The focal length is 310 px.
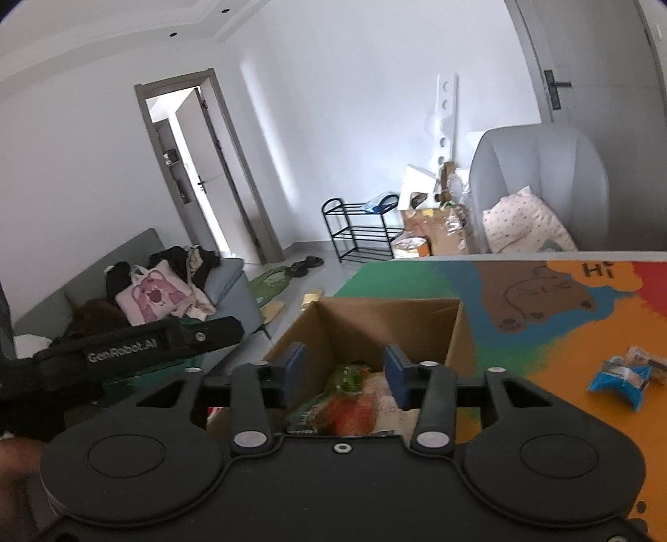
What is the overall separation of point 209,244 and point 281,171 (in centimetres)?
163.0

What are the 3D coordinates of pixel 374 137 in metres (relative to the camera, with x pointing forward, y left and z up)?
(1.992, -0.215, 0.937)

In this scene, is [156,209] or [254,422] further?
[156,209]

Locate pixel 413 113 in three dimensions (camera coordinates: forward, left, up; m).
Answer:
(1.746, -0.439, 1.016)

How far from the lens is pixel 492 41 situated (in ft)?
4.01

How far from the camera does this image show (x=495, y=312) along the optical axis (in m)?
0.37

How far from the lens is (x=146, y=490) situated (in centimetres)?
3.5

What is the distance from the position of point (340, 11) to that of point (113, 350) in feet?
7.61

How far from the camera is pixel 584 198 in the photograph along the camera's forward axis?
0.70 meters

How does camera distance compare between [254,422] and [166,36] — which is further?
[166,36]

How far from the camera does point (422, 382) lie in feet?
0.30

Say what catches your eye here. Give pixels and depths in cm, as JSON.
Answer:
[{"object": "grey sofa", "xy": [225, 288], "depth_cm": 156.6}, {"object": "open doorway", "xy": [196, 167], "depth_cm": 298.8}]

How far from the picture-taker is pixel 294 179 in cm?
262.4

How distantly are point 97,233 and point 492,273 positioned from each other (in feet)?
7.46

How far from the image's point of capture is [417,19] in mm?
1366

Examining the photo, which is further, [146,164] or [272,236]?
[272,236]

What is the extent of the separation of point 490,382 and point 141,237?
234.5cm

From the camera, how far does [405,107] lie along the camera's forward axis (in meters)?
1.75
